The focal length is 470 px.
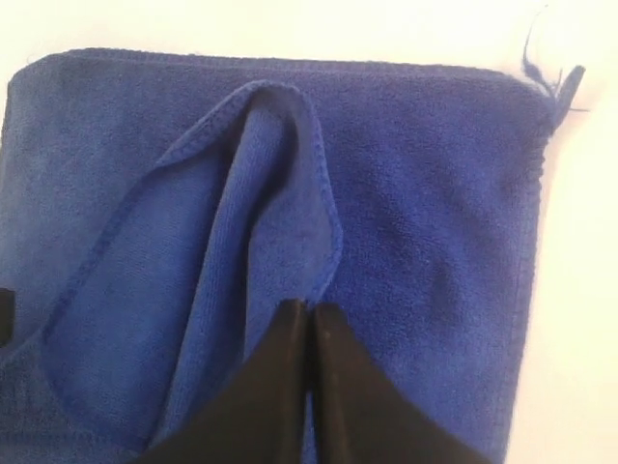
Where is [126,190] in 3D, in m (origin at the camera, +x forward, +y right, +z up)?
(0.243, -0.092, 0.011)

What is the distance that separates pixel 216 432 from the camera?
0.065 meters

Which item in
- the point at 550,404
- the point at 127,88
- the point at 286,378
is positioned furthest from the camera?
the point at 127,88

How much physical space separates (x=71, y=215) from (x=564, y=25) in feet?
0.808

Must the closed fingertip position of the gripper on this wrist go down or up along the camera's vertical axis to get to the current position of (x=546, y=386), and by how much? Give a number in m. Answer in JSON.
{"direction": "down", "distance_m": 0.028}

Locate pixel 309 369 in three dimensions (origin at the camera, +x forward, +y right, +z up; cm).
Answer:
(10.2, 0.0, -3.3)

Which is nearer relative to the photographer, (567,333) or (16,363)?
(567,333)

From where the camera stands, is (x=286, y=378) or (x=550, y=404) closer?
(x=286, y=378)

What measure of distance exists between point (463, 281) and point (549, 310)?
0.099ft

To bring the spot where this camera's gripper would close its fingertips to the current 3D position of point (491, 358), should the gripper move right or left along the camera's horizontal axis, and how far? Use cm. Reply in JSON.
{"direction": "right", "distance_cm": 6.6}

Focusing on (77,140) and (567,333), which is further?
(77,140)

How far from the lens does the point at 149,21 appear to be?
26.8cm

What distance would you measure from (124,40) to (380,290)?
203 millimetres

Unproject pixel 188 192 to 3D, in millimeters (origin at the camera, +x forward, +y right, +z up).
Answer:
(222, -55, 9)

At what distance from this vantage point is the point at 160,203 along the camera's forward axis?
22.8 cm

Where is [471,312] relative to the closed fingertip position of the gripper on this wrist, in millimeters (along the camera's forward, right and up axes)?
(56, 61, -5)

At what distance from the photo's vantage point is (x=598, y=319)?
16.4cm

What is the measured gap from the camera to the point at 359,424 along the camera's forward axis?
0.068m

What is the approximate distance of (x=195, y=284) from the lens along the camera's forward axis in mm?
211

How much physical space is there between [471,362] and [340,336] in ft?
0.318

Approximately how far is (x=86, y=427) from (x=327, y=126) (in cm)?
16.7

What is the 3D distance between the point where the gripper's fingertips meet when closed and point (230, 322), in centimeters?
8.4

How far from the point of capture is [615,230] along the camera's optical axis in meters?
0.168

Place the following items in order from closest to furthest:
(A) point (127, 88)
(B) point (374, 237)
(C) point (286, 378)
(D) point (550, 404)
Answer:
(C) point (286, 378) < (D) point (550, 404) < (B) point (374, 237) < (A) point (127, 88)

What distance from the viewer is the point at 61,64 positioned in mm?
280

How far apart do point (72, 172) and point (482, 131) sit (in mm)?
210

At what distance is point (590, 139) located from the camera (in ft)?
0.580
